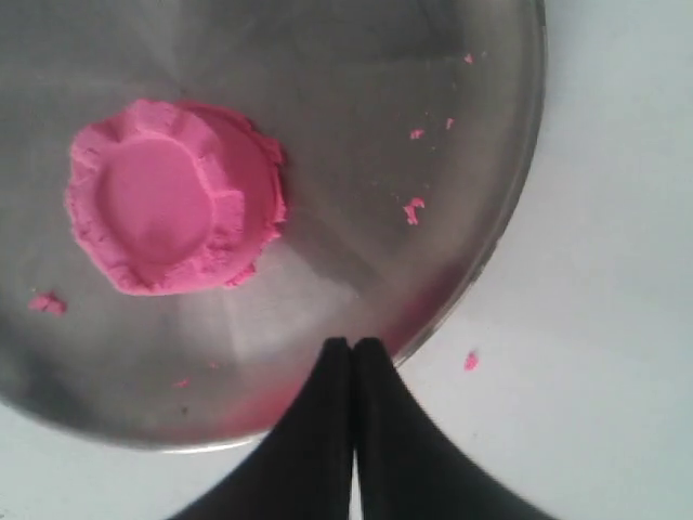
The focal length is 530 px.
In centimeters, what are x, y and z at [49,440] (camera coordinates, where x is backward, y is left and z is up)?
(-21.0, 11.5, -7.9)

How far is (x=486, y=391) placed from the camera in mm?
180

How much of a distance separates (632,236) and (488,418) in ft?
0.249

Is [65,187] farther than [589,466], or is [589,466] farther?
[65,187]

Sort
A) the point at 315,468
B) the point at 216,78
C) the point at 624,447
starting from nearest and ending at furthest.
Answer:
the point at 315,468 < the point at 624,447 < the point at 216,78

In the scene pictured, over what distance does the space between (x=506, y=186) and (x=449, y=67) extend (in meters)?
0.046

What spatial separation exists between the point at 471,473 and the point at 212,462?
15.7 centimetres

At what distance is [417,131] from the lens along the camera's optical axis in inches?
7.26

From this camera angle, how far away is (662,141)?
0.565 feet

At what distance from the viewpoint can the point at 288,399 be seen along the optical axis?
0.185 m

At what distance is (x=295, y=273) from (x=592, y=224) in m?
0.102

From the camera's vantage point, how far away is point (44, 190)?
8.30 inches

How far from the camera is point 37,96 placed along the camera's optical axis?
213mm

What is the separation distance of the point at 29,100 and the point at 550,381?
0.221 meters

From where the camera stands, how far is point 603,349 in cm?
17.4

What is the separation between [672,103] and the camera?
172 millimetres

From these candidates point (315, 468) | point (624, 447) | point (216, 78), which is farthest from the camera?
point (216, 78)

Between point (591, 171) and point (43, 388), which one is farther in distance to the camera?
point (43, 388)

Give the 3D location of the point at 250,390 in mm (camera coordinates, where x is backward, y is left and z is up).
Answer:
(-190, 33, -55)

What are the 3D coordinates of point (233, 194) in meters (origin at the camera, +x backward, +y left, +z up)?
(-0.170, 0.036, 0.013)

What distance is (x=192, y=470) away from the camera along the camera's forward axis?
20.2 centimetres

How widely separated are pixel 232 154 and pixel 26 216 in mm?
98
